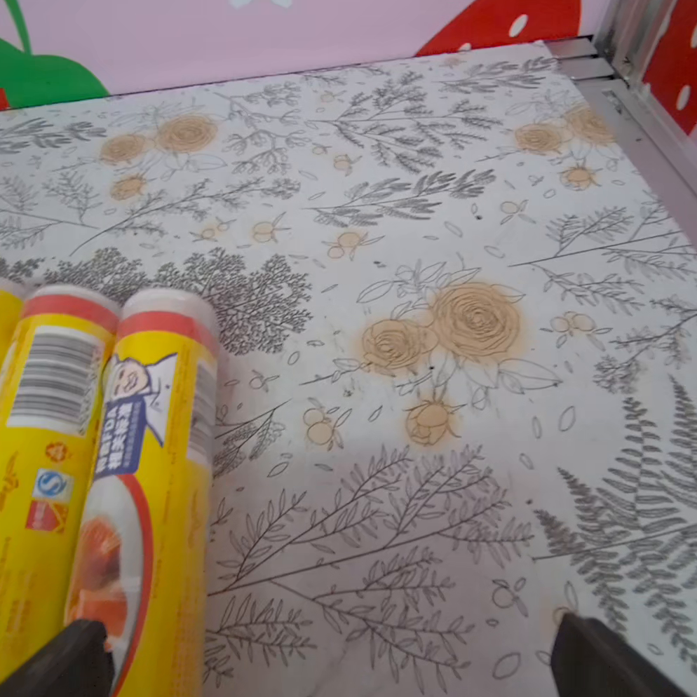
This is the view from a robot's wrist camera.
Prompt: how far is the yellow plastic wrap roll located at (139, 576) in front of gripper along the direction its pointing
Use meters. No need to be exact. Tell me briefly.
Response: Something like 0.03 meters.

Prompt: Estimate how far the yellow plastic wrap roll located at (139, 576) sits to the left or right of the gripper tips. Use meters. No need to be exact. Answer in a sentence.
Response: It's 0.05 meters to the left.

